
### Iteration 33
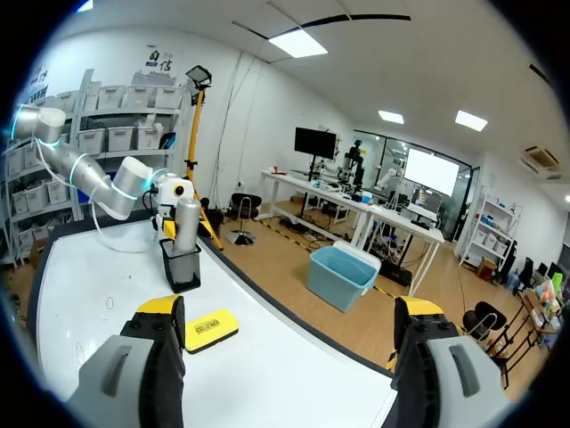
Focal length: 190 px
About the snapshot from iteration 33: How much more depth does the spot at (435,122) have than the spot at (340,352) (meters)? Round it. 2.5
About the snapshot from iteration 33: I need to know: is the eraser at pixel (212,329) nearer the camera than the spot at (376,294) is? Yes

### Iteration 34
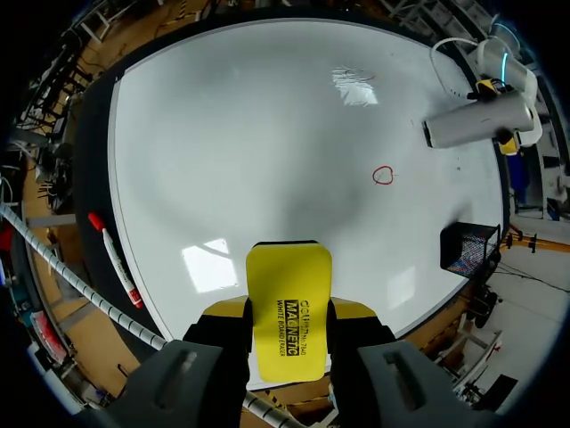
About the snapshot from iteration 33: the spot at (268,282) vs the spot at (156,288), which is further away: spot at (268,282)
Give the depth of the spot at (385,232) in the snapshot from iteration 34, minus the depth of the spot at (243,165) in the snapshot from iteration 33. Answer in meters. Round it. -2.7

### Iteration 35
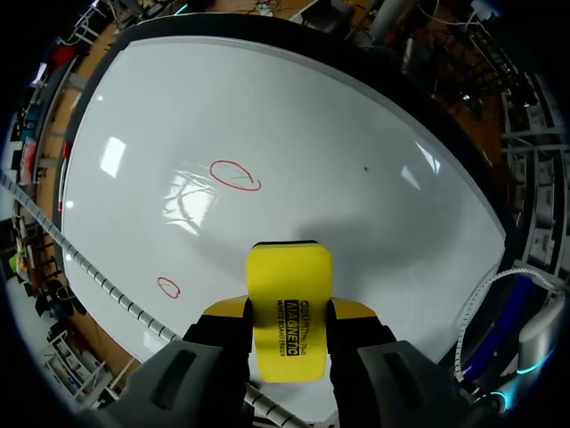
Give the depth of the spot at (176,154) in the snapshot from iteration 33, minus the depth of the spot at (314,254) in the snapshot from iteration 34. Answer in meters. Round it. 1.9

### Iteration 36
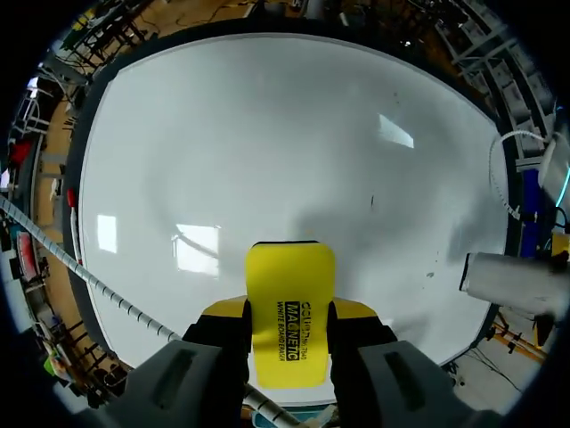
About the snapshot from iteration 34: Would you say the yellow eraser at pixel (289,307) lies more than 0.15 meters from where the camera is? No
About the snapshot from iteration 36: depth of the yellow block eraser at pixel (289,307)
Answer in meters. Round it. 0.1
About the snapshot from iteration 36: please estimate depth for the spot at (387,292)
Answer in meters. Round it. 0.2
